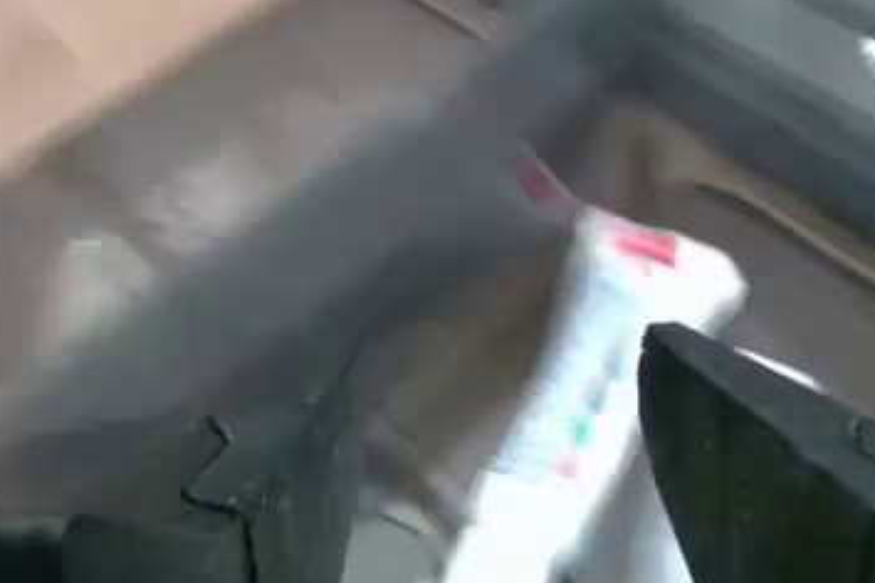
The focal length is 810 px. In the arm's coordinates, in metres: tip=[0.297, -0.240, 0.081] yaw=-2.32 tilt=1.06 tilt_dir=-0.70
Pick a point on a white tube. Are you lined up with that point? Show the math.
White tube: pixel (589, 411)
Spot straight below the gripper: (501, 502)
Gap right in the picture ≈ 0.019 m
Gap up in the picture ≈ 0.018 m
Picture right, in the arm's axes = (cos(yaw), sin(yaw)) = (cos(-2.32), sin(-2.32)) = (-0.681, -0.732)
Picture up, in the arm's axes = (-sin(yaw), cos(yaw)) = (0.732, -0.681)
Move = gap right × picture right + gap up × picture up = 0.019 × (-0.681, -0.732) + 0.018 × (0.732, -0.681) = (0.000, -0.026) m
Target = tip + move = (0.297, -0.240) + (0.000, -0.026) = (0.297, -0.266) m
Length of the move = √(0.000² + (-0.026)²) = 0.026 m
Lined up (within 0.02 m)? 0.026 ≥ 0.02, so no
